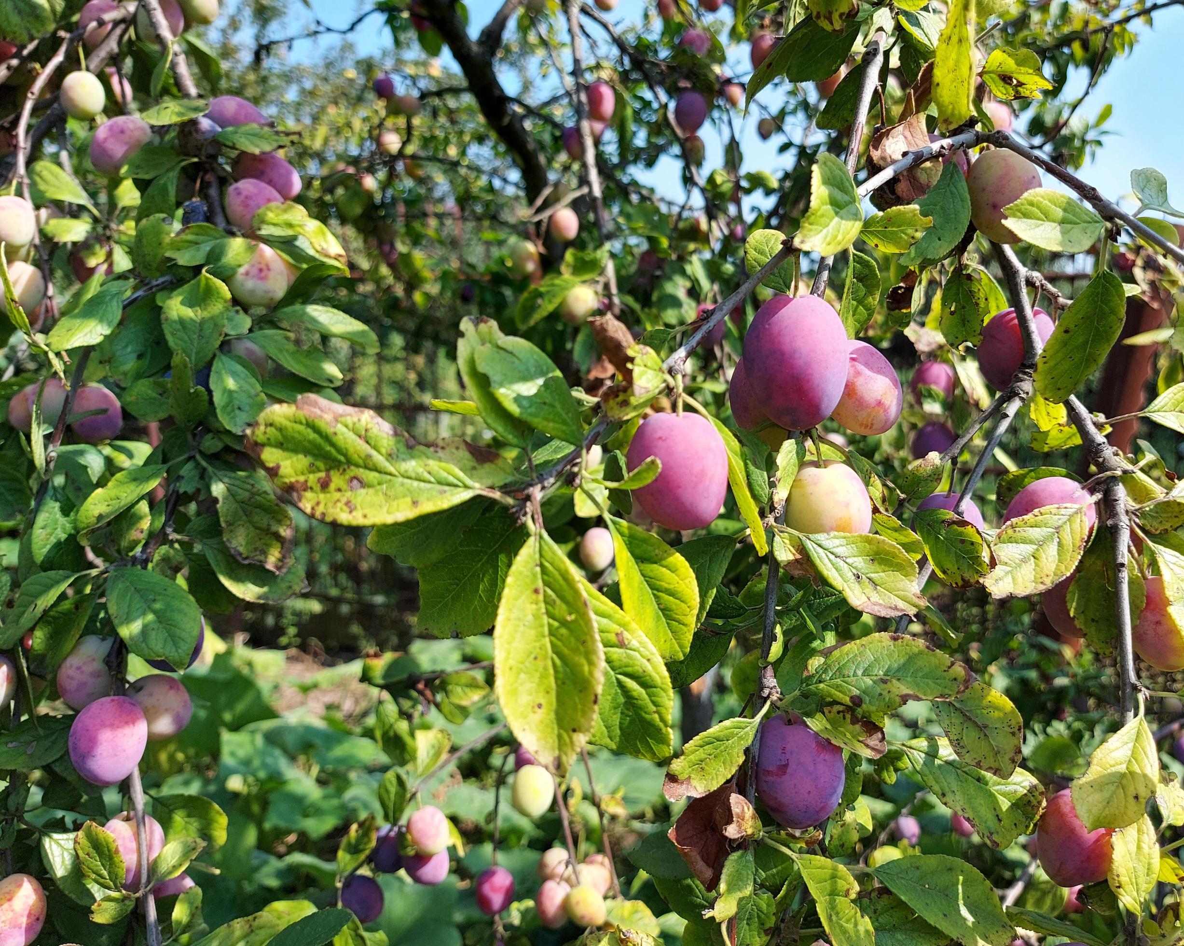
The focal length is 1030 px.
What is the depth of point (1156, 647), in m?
0.41
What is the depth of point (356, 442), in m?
0.28
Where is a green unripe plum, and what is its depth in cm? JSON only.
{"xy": [998, 189], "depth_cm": 42.4}
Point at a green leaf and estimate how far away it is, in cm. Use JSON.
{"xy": [546, 656], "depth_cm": 27.5}
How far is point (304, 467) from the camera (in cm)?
28.3
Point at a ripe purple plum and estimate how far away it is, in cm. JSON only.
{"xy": [797, 360], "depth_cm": 33.5}
